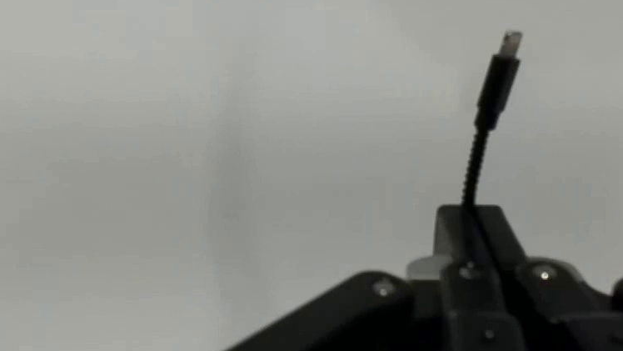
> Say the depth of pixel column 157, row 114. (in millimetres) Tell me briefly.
Roughly 249 mm from the viewpoint.
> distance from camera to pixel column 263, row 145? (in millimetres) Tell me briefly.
244 mm or so.
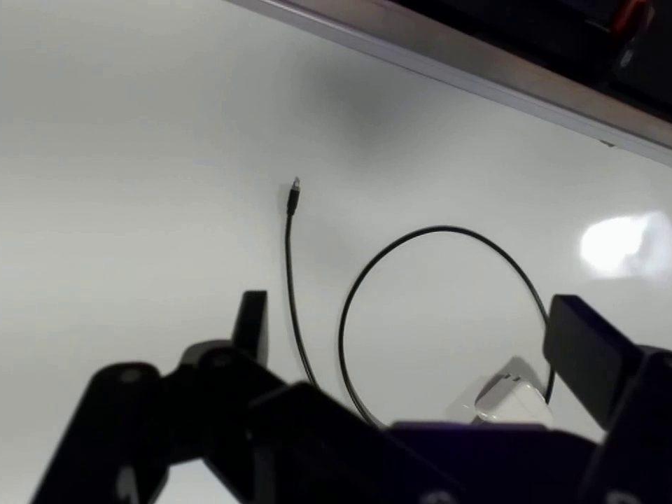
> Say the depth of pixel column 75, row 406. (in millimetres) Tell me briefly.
Roughly 355 mm from the viewpoint.
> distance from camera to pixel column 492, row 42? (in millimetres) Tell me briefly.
495 mm or so.
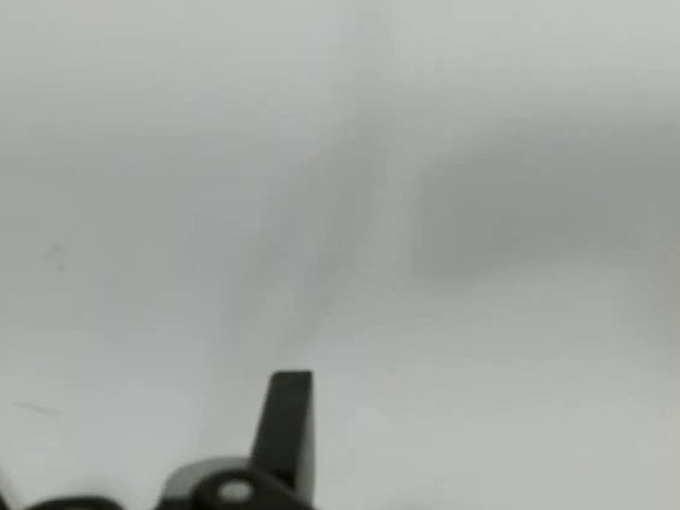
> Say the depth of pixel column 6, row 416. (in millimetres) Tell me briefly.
Roughly 222 mm from the viewpoint.
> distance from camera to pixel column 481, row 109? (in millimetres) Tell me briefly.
239 mm or so.
